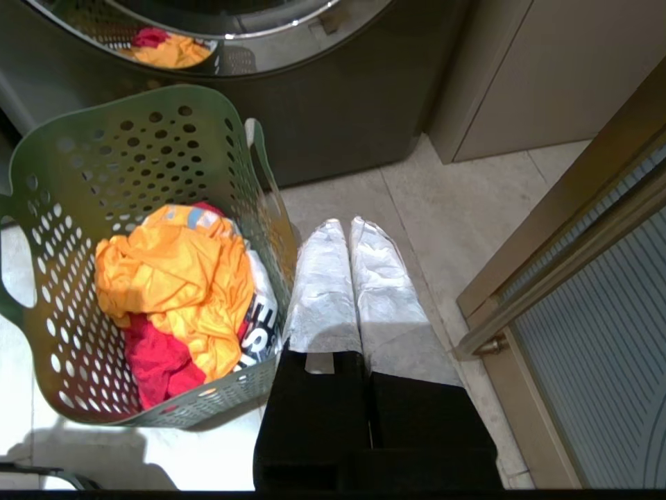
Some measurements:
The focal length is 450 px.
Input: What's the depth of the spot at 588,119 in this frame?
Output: Roughly 0.947 metres.
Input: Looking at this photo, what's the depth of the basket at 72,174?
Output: Roughly 0.592 metres.
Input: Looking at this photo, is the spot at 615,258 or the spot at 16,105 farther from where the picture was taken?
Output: The spot at 16,105.
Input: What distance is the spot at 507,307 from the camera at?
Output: Roughly 0.544 metres.
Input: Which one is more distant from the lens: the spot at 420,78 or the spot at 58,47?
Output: The spot at 420,78.
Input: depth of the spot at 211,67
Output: Roughly 0.587 metres.
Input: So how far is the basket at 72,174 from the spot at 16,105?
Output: Roughly 0.114 metres.
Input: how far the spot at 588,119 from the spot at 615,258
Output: Roughly 0.602 metres.
